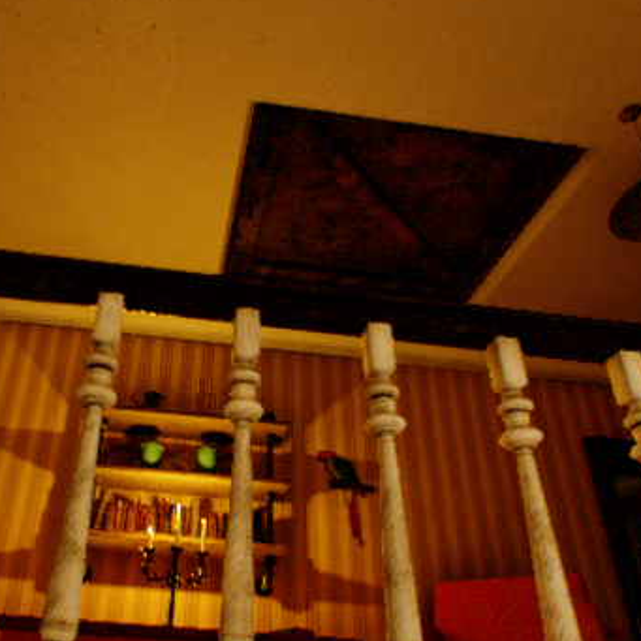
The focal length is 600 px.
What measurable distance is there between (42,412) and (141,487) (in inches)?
37.1

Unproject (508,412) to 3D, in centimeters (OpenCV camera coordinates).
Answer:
(45, 24, 156)

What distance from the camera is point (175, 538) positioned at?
3.13 m

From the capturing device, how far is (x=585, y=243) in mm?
4454

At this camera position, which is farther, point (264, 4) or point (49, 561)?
point (49, 561)

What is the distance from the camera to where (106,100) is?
129 inches

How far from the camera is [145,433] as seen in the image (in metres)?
4.11

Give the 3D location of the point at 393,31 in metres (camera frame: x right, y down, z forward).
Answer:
(0.30, -1.33, 3.17)

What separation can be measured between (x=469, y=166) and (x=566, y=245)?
0.90m

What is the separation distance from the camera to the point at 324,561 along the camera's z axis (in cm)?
396

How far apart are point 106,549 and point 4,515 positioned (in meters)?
0.71

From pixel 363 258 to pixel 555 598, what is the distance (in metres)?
3.63

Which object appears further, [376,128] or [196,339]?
[196,339]

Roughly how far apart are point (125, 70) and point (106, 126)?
365mm

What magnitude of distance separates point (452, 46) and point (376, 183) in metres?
1.06

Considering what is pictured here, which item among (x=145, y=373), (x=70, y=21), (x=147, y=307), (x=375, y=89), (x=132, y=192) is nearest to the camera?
(x=147, y=307)

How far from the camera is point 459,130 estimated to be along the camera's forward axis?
12.0 feet

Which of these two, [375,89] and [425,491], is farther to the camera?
[425,491]

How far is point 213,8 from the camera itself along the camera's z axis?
298 cm

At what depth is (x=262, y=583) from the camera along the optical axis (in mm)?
3668

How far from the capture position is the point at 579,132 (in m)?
3.74

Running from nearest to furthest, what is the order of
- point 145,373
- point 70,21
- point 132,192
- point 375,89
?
point 70,21 < point 375,89 < point 132,192 < point 145,373

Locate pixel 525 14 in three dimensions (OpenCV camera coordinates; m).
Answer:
(0.88, -1.35, 3.18)
